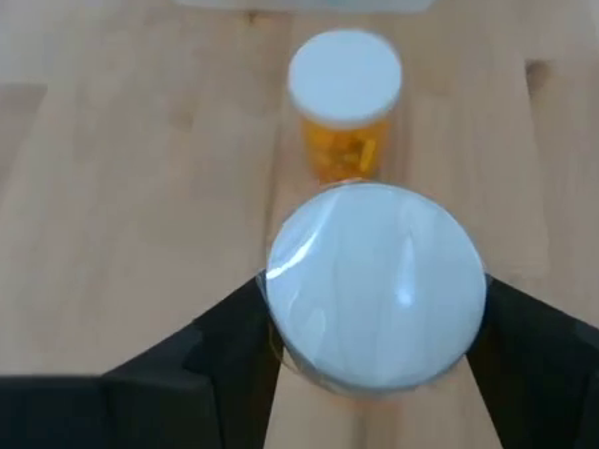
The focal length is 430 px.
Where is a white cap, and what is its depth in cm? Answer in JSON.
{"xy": [346, 63], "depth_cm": 17.2}
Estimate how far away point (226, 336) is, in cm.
7.0
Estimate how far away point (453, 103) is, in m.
0.243
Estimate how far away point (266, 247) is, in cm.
21.1
